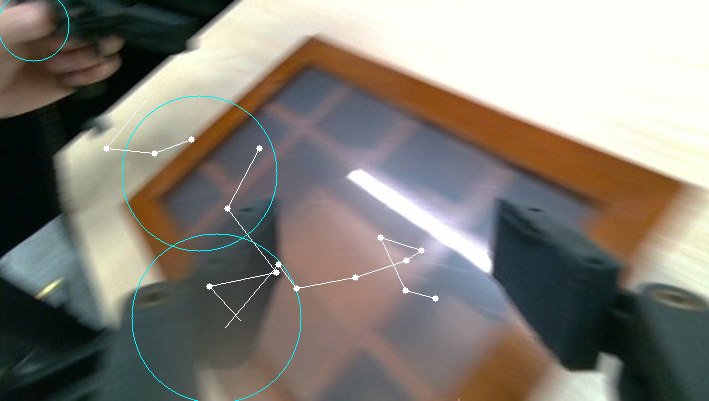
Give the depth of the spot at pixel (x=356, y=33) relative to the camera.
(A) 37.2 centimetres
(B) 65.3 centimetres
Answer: A
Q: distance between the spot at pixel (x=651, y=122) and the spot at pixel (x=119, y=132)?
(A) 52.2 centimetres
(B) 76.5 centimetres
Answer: A
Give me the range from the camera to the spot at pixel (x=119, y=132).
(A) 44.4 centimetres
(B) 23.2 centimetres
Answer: A
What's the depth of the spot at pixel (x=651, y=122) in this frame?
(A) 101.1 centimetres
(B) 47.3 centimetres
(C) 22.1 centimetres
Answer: C
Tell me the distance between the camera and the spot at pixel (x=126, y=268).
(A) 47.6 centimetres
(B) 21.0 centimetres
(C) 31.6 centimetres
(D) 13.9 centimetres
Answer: C
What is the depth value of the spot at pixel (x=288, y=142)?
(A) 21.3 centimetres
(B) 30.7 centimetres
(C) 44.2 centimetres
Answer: B
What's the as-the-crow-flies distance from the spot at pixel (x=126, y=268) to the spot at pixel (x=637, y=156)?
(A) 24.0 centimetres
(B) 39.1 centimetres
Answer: B
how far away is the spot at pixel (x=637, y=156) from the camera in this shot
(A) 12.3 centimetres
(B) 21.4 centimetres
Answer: B
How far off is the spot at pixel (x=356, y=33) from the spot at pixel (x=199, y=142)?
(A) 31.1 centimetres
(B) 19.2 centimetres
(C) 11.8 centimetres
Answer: B
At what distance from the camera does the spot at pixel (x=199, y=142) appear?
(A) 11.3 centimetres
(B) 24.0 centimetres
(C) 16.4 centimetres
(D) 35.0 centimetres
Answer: D
